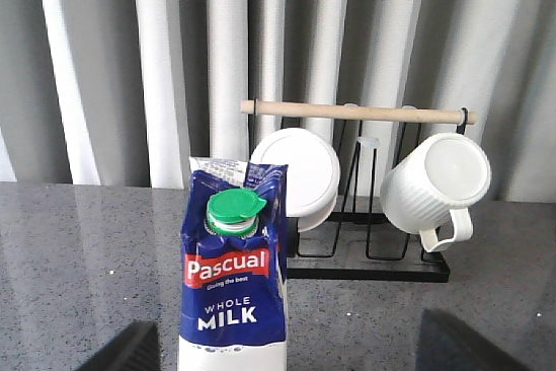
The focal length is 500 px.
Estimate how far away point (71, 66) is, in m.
0.589
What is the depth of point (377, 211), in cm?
67.6
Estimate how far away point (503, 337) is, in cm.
48.8
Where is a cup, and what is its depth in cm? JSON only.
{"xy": [432, 188], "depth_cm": 45.6}
